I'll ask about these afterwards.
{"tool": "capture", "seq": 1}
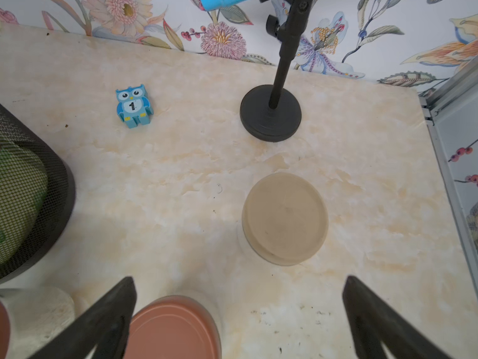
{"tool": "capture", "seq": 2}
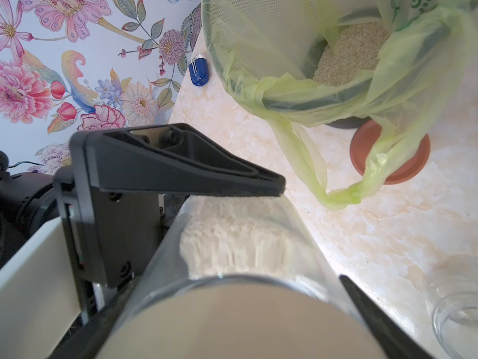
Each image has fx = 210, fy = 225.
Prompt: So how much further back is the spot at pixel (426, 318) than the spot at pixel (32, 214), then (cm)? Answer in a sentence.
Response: Relative to the camera, the spot at pixel (426, 318) is deeper than the spot at pixel (32, 214) by 20 cm.

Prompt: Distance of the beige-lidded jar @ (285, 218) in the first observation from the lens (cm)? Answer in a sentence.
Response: Looking through the camera, the beige-lidded jar @ (285, 218) in the first observation is about 20 cm away.

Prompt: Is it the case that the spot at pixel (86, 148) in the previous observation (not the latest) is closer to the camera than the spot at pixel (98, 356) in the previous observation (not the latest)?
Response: No

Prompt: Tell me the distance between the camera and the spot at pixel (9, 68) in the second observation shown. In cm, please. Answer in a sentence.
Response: From the look of it, the spot at pixel (9, 68) in the second observation shown is 42 cm from the camera.

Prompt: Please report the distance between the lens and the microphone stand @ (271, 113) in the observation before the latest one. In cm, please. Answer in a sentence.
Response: Along the camera's viewing axis, the microphone stand @ (271, 113) in the observation before the latest one is 37 cm out.

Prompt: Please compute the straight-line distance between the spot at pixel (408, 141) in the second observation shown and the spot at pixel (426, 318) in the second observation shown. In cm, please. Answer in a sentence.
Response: As the crow flies, the spot at pixel (408, 141) in the second observation shown to the spot at pixel (426, 318) in the second observation shown is 33 cm.

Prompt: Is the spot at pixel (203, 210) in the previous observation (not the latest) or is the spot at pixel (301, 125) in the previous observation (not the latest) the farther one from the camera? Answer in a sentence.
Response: Of the two, the spot at pixel (203, 210) in the previous observation (not the latest) and the spot at pixel (301, 125) in the previous observation (not the latest), the farther is the spot at pixel (301, 125) in the previous observation (not the latest).

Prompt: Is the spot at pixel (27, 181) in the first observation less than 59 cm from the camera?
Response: Yes

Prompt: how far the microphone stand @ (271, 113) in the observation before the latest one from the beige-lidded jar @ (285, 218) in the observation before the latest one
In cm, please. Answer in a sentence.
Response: The estimated distance from the beige-lidded jar @ (285, 218) in the observation before the latest one to the microphone stand @ (271, 113) in the observation before the latest one is 22 cm.

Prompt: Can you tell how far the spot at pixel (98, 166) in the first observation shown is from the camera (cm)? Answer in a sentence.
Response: The spot at pixel (98, 166) in the first observation shown is at a depth of 33 cm.

